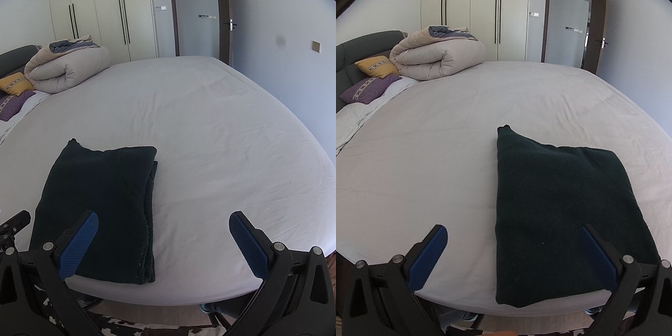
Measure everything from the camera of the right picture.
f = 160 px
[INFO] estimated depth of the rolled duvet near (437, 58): 77.5 cm
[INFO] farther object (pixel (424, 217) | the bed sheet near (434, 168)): The bed sheet near (434, 168)
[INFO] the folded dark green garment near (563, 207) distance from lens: 18.9 cm
